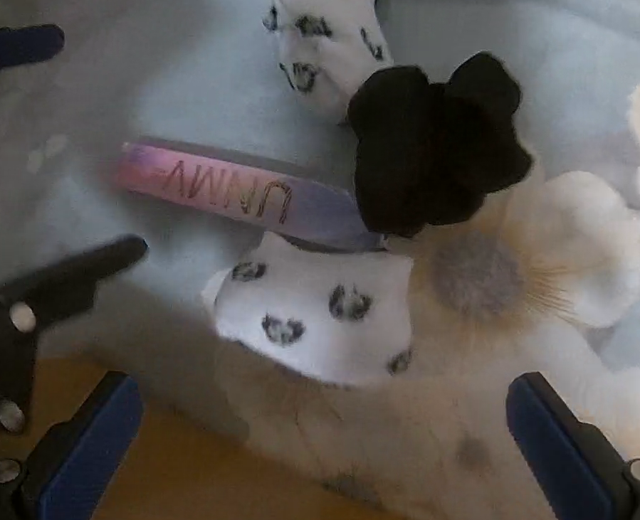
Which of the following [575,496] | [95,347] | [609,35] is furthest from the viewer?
[95,347]

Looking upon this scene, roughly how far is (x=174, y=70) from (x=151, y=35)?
1.30 inches

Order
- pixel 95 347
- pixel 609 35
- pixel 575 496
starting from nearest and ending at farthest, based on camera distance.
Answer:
pixel 575 496
pixel 609 35
pixel 95 347

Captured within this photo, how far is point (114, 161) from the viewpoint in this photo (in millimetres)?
203

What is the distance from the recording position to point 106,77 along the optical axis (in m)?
0.209

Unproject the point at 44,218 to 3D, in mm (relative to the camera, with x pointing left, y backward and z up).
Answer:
(163, -221, 24)

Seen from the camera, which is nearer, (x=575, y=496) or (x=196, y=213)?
(x=575, y=496)

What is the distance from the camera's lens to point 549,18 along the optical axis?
0.459 feet

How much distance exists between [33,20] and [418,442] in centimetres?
36.1

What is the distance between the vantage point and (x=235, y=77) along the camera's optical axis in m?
0.182

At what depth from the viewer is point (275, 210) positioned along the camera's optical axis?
168mm

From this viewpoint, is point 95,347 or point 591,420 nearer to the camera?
point 591,420

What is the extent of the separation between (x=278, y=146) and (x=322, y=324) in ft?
0.256

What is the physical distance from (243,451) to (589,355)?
0.145 metres

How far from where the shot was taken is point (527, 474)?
140 mm

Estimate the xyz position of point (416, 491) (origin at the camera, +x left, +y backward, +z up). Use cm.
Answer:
(-3.8, -15.2, -9.2)

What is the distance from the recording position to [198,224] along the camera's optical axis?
0.185 meters

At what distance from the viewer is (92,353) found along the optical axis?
0.205m

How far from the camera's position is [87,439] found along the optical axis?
0.252 ft

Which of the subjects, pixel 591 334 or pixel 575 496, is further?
pixel 591 334

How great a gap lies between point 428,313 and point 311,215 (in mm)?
57

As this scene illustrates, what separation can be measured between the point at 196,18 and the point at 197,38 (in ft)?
0.041

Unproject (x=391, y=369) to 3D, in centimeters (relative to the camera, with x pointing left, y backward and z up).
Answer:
(-2.3, -13.8, -3.6)
